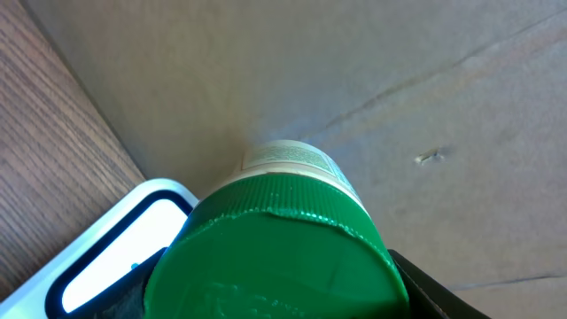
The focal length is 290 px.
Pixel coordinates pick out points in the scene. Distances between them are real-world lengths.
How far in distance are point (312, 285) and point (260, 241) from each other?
16 mm

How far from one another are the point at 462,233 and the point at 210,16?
21.9 centimetres

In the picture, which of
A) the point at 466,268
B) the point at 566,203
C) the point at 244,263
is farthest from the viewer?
the point at 466,268

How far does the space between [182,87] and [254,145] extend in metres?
0.075

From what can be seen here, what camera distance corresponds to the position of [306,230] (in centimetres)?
6.4

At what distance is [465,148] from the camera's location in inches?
6.40

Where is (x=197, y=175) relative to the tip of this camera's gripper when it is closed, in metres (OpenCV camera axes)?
(-0.074, -0.019, 0.161)

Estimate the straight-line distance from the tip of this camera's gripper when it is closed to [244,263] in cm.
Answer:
3.2

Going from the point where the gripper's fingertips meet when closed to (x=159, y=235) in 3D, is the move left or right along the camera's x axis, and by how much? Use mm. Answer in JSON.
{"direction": "left", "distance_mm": 72}

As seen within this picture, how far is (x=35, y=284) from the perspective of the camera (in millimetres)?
133

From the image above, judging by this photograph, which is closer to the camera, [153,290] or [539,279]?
[153,290]

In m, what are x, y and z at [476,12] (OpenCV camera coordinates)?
(0.095, -0.071, 0.139)

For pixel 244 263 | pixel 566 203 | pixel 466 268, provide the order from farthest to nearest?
pixel 466 268, pixel 566 203, pixel 244 263

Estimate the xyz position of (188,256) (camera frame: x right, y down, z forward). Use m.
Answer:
(-0.021, 0.022, 0.065)

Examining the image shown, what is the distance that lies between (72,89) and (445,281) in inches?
13.11

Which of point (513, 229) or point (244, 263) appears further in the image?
point (513, 229)

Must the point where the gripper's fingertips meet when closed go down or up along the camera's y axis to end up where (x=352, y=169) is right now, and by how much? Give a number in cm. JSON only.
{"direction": "up", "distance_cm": 2.7}

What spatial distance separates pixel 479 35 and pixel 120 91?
0.270m

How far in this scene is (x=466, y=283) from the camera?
0.192m

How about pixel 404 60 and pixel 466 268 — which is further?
pixel 466 268

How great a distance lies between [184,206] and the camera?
183 mm

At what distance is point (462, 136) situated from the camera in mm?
161

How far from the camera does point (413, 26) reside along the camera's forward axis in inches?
5.96

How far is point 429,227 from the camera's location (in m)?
0.188

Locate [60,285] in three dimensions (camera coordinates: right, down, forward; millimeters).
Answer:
(-107, 62, 138)

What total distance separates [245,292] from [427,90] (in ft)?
0.481

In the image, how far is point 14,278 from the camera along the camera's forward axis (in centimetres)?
17.5
